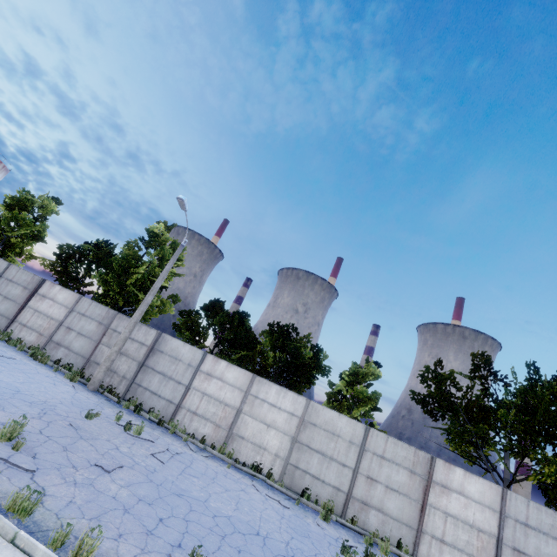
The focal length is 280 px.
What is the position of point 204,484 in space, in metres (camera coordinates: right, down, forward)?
(-2.37, 6.55, 8.87)

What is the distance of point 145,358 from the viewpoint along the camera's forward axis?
1478cm

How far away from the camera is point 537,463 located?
14438 millimetres

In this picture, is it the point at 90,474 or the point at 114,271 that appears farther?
the point at 114,271

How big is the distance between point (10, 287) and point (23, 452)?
51.5 feet

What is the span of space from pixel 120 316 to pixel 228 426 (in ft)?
28.0

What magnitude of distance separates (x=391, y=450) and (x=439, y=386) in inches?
313

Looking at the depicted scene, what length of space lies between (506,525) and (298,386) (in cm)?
1169

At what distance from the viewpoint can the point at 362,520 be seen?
37.9 feet

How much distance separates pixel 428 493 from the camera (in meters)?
11.6

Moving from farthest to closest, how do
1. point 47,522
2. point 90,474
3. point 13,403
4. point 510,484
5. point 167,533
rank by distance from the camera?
1. point 510,484
2. point 13,403
3. point 90,474
4. point 167,533
5. point 47,522

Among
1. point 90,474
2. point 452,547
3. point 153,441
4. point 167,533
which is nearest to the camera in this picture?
point 167,533

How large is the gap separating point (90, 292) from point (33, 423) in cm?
1945

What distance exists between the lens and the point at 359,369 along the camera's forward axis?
18062 mm

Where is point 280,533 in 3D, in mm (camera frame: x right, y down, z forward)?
(62, 7309, 7969)

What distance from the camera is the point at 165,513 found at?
6.43m

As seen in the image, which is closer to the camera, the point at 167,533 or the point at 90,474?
the point at 167,533

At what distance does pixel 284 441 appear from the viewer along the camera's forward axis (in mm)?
12906

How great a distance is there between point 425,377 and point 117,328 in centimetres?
1889

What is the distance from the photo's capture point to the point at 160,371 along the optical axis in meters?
14.6

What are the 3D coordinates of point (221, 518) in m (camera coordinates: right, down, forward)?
(-1.50, 6.33, 7.35)

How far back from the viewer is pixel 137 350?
49.2 feet
